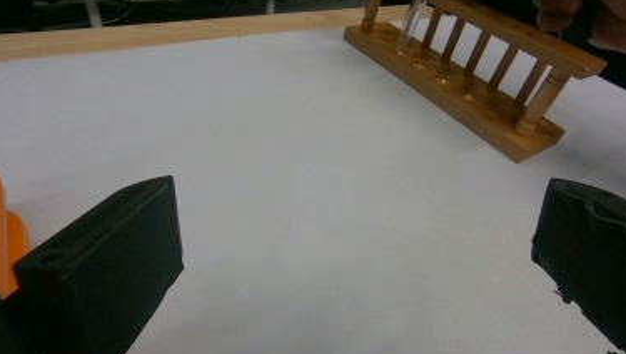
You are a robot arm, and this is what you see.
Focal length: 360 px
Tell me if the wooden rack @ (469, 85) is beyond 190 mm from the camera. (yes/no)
yes
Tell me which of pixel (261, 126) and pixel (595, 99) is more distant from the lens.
pixel (595, 99)
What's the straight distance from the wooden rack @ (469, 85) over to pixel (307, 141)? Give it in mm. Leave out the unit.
184
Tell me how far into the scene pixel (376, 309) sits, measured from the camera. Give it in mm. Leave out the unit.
183
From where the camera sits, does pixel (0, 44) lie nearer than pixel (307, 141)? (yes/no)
no
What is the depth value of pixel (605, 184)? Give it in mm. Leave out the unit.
288
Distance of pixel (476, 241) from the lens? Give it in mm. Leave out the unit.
225
